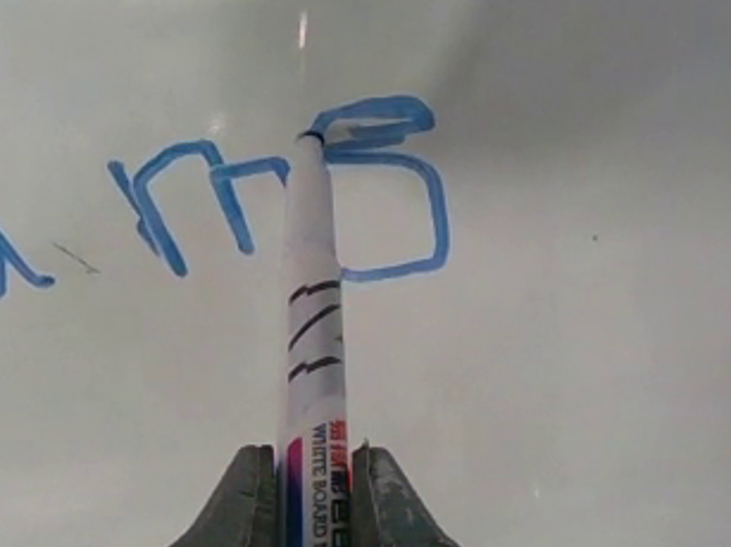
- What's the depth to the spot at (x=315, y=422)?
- Roughly 14 centimeters.
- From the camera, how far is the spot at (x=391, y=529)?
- Roughly 11 centimeters.
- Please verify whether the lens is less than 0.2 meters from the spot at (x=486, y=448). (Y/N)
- N.
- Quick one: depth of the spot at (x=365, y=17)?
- Roughly 17 centimeters.
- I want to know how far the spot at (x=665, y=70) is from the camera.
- Roughly 18 centimeters.
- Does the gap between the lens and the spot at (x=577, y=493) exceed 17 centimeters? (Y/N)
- Y.
